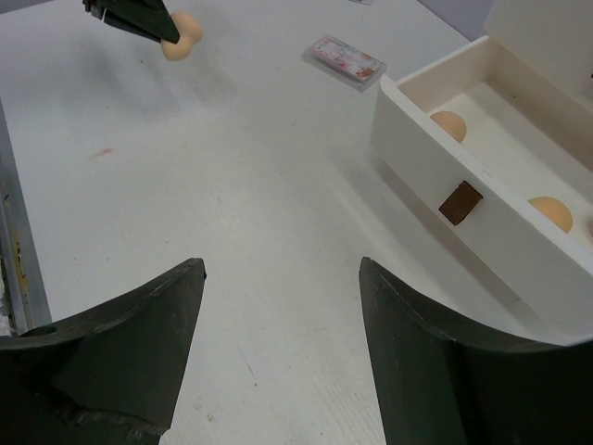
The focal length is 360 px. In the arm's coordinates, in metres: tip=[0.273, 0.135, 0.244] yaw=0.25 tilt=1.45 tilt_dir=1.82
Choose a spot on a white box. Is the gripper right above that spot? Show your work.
White box: pixel (520, 83)
Spot straight below the gripper: (283, 373)
Offset right in the picture ~ 0.230 m
Offset up in the picture ~ 0.248 m
Picture right, in the arm's axes = (cos(yaw), sin(yaw)) = (cos(0.25), sin(0.25)) = (0.969, 0.247)
Picture up, in the arm's axes = (-sin(yaw), cos(yaw)) = (-0.247, 0.969)
Move = offset right * picture right + offset up * picture up = 0.230 * (0.969, 0.247) + 0.248 * (-0.247, 0.969) = (0.162, 0.297) m
Goal = tip + move = (0.273, 0.135) + (0.162, 0.297) = (0.435, 0.432) m
Distance to move = sqrt(0.162**2 + 0.297**2) = 0.338 m
Lined up (within 0.02 m)? 0.338 >= 0.02, so no
